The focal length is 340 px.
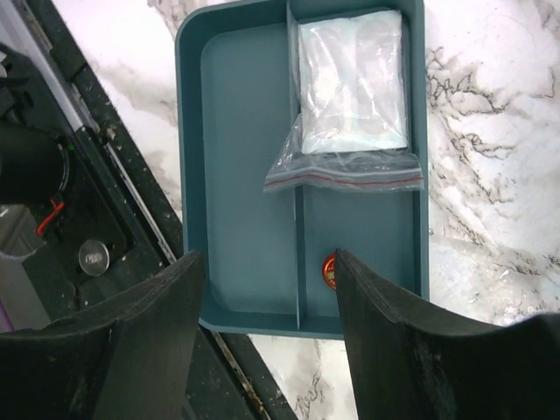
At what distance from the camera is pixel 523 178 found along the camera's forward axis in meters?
0.207

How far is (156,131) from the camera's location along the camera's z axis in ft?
0.878

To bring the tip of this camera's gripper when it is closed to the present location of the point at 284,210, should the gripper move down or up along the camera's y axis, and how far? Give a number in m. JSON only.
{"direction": "up", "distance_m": 0.021}

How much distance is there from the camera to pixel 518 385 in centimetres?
3.6

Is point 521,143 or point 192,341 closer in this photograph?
point 192,341

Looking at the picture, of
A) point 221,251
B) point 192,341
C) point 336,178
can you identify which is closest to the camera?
point 192,341

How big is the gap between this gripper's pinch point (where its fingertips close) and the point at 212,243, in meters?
0.120

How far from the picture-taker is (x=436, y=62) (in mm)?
215

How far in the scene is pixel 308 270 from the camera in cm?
24.1

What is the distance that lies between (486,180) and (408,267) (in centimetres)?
7.2

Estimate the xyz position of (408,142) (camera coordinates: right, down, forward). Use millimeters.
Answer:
(77, -43, 211)

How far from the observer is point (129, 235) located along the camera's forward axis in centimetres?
27.7

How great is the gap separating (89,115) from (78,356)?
302mm

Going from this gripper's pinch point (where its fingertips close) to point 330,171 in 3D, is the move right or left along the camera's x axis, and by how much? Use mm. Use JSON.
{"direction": "right", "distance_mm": 34}

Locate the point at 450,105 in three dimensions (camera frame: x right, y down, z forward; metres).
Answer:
(0.106, -0.067, 0.215)

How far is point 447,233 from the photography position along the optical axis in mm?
219

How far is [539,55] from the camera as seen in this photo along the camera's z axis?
0.201 metres

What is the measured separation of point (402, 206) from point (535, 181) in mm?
79

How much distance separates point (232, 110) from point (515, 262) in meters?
0.213

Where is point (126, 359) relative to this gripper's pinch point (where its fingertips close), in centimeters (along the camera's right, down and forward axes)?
(-2.7, 1.2, -7.6)

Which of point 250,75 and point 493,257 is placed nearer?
point 493,257

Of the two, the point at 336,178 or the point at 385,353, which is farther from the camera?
the point at 336,178

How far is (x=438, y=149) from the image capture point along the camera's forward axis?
21.8 cm

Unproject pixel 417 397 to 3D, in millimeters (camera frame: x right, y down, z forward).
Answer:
(24, 33, 60)

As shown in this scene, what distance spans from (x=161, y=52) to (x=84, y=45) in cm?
7.3

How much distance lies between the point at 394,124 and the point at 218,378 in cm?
22.7

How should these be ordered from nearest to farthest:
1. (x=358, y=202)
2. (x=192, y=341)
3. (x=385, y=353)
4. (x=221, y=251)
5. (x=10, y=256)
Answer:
(x=385, y=353) < (x=192, y=341) < (x=358, y=202) < (x=221, y=251) < (x=10, y=256)
